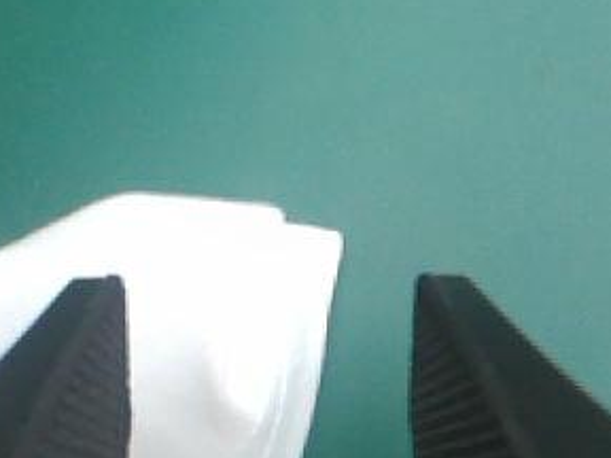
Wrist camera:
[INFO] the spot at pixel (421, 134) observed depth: 22.1 centimeters
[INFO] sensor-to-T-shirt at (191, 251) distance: 21.5 centimeters
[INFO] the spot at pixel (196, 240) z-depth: 21.6 centimeters
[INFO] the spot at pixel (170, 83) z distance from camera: 22.4 centimeters
